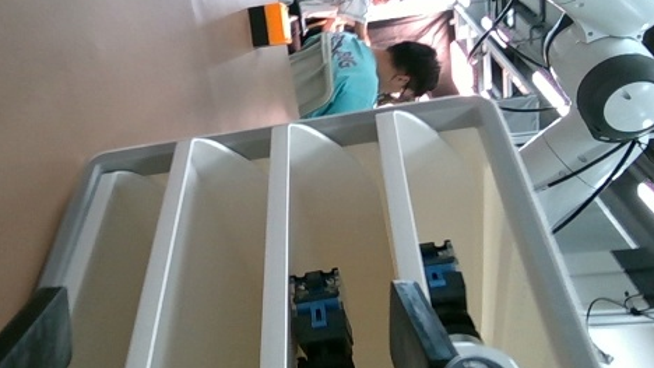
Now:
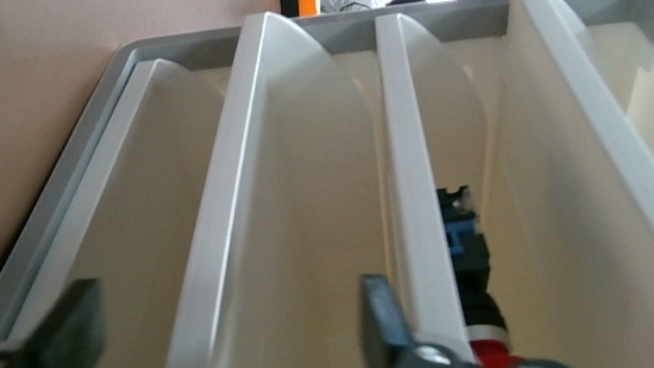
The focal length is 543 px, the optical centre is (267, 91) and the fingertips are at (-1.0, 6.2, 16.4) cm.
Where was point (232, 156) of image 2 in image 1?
[164, 250]
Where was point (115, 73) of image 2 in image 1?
[84, 186]
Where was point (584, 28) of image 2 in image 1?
[435, 136]
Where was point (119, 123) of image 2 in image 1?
[90, 229]
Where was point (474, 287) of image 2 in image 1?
[339, 350]
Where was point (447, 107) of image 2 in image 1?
[343, 196]
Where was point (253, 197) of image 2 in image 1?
[183, 276]
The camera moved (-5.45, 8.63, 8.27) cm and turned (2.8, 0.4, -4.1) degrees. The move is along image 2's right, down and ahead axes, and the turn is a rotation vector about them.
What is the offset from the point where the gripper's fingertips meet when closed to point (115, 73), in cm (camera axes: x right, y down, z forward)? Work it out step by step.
In image 1: (84, 186)
Lens distortion: small
With the camera's turn undone = (84, 186) rotated by (-2.8, -0.4, 4.1) degrees = (71, 200)
Shift in y = 200 - 73 = 127 px
Pixels from centre = 200 - 91 = 109 px
Depth = (focal length * move down - pixels from centre * move ahead) / shift = (543 * 8.63 - 109 * 8.27) / 127 = (4686.09 - 901.43) / 127 = 3784.66 / 127 = 29.8 cm
Right of the camera = (x - centre x) * depth / focal length = (115 - 267) * 29.8 / 543 = -8.3 cm
Down from the camera = (y - centre y) * depth / focal length = (73 - 91) * 29.8 / 543 = -1.0 cm
From the fingertips = (right, down, depth) - fingertips = (-8.3, -1.0, 29.8) - (-1.0, 6.2, 16.4) = (-7.3, -7.2, 13.4) cm
Would closing now pinch that exact spot? no
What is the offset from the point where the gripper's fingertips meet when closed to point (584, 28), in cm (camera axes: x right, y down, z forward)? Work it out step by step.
In image 1: (435, 136)
Lens distortion: small
With the camera's turn undone = (435, 136) rotated by (-2.8, -0.4, 4.1) degrees = (427, 175)
Shift in x = 427 - 584 = -157 px
Pixels from centre = 427 - 267 = 160 px
Depth = (focal length * move right - pixels from centre * move ahead) / shift = (543 * (-5.45) - 160 * 8.27) / (-157) = (-2959.35 - 1323.2) / (-157) = -4282.55 / (-157) = 27.3 cm
Right of the camera: about 16.1 cm
Down from the camera: about -3.2 cm
From the fingertips = (right, down, depth) - fingertips = (16.1, -3.2, 27.3) - (-1.0, 6.2, 16.4) = (17.1, -9.4, 10.9) cm
Would closing now pinch that exact spot? no
